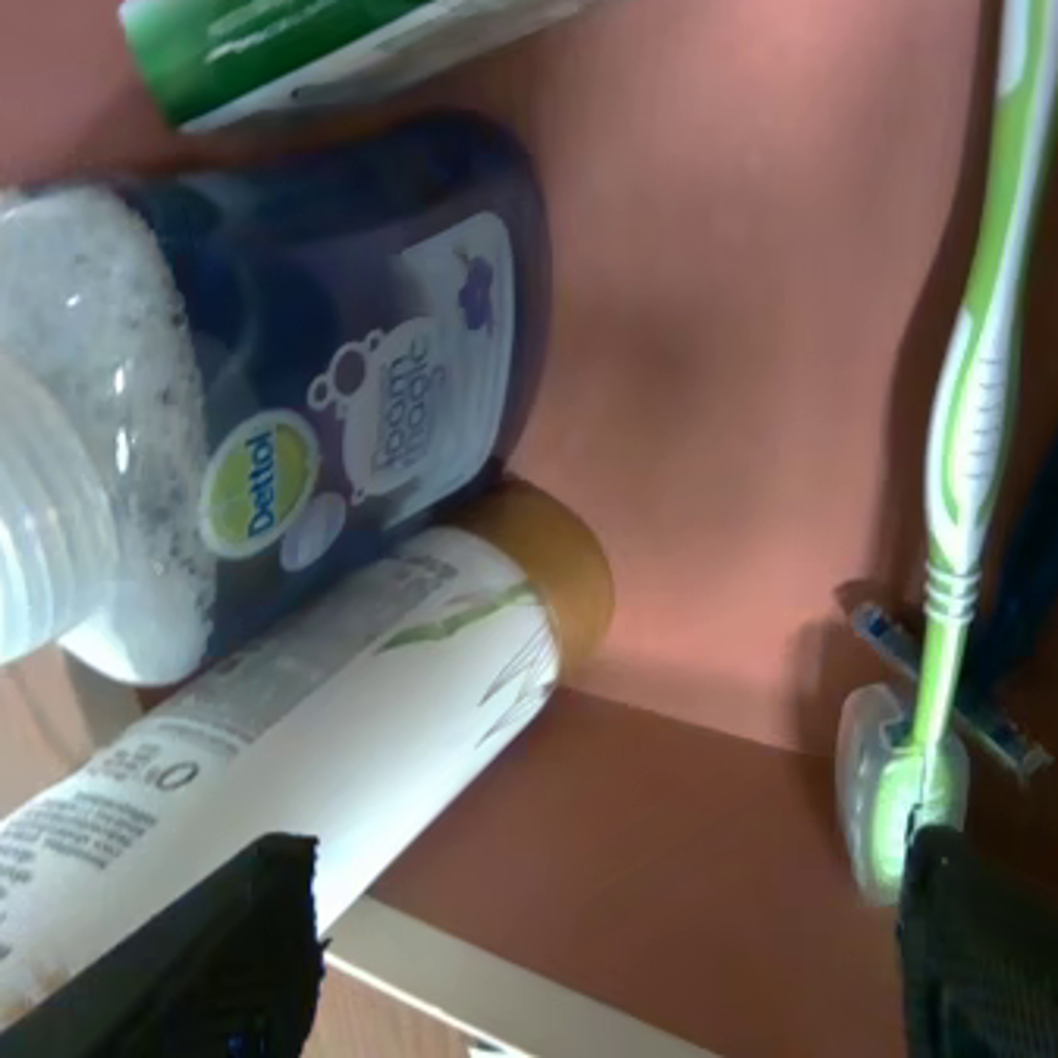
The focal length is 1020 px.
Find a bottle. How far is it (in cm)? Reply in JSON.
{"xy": [218, 378], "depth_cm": 13.8}
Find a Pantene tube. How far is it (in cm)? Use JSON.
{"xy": [321, 742], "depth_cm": 16.2}
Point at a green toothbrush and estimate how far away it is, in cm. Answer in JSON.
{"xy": [1050, 48], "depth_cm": 14.1}
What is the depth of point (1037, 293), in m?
0.166
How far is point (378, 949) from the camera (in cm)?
18.4
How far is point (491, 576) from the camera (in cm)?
20.3
